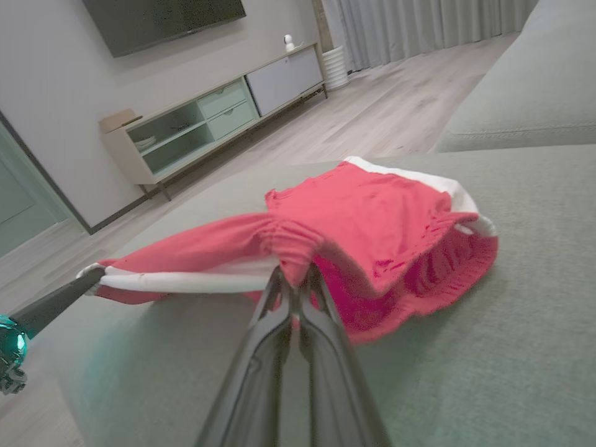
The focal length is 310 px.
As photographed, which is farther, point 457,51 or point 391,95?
point 457,51

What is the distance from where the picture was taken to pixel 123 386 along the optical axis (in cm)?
25.7

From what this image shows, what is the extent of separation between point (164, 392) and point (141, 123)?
1.95 metres

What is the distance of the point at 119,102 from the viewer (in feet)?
6.76

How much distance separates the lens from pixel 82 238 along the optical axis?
2035mm

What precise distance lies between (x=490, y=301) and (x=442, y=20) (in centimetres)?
372.6

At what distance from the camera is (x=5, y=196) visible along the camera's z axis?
2.31 m

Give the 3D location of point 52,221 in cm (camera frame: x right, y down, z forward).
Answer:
(-209.9, -1.6, 255.6)

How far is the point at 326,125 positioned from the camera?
88.08 inches

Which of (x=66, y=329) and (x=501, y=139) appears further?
(x=501, y=139)

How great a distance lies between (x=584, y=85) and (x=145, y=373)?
70.6cm

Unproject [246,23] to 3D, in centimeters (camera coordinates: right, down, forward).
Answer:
(-44.5, -170.6, 273.4)

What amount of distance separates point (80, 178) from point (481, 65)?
2.77m

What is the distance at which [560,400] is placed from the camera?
0.13 metres

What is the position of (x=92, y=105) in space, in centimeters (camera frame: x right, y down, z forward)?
(-129.9, -74.2, 194.9)

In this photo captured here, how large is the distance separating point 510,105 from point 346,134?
1412 millimetres

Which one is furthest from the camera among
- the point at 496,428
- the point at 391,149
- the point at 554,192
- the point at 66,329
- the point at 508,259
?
the point at 391,149

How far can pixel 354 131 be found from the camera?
6.278ft

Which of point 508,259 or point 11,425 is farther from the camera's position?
point 11,425

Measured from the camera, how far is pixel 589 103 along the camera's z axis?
0.44 metres

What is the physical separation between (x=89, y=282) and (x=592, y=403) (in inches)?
14.52

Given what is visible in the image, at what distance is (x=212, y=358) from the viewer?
239 millimetres

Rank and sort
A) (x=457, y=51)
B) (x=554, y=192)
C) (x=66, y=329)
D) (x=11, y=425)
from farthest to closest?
1. (x=457, y=51)
2. (x=11, y=425)
3. (x=66, y=329)
4. (x=554, y=192)
